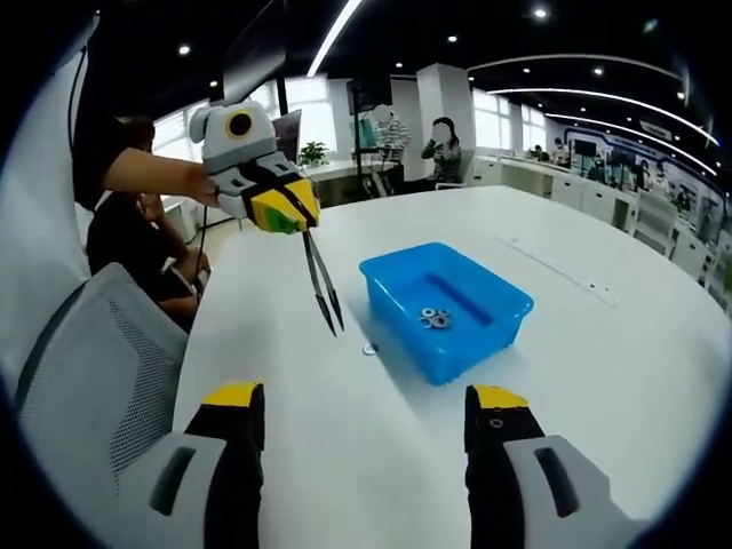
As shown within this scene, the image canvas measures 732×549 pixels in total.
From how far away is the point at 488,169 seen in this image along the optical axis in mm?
2602

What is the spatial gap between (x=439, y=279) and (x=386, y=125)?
2.067 metres

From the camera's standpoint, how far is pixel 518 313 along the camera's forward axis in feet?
0.592

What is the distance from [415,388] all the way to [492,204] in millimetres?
695

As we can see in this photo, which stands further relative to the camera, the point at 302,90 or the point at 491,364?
the point at 302,90

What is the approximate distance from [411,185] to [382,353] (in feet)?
7.009

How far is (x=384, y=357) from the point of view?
22.6 cm

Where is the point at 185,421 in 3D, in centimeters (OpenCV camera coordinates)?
(-17.8, 14.0, 15.6)

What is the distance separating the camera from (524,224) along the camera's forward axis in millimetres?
510

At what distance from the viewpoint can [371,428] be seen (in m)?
0.163

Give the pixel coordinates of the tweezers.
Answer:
(327, 279)

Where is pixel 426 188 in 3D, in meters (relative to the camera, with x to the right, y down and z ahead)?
(0.533, -0.824, 2.034)

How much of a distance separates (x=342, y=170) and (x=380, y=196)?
0.499 m

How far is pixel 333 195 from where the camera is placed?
113.75 inches

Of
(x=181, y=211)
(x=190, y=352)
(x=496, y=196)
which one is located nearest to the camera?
(x=190, y=352)

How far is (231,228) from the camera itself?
3488 mm

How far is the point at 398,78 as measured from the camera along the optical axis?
3481 millimetres

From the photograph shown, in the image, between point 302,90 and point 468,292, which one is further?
point 302,90
